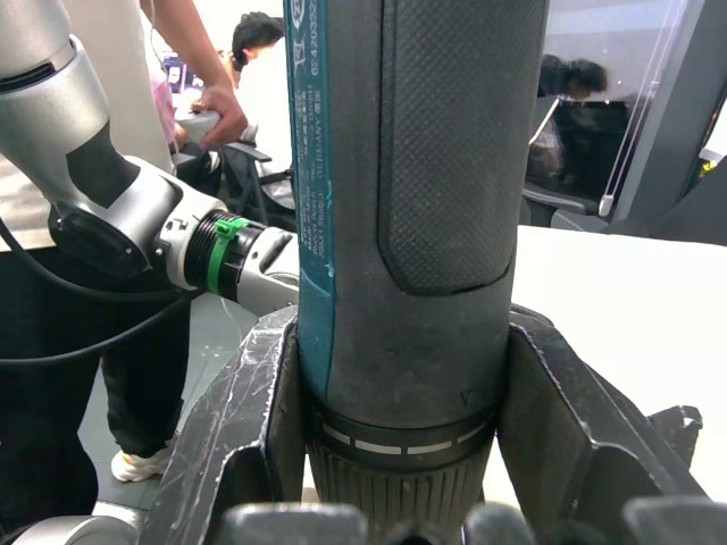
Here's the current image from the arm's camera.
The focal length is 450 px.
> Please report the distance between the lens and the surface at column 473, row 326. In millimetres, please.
about 69 mm
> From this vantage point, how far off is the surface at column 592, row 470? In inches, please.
about 2.3 in
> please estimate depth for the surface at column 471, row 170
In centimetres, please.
about 6.1 cm
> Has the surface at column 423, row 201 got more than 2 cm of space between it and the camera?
yes
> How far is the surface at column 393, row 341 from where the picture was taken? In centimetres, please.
about 6.6 cm
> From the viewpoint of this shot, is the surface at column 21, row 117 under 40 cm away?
yes
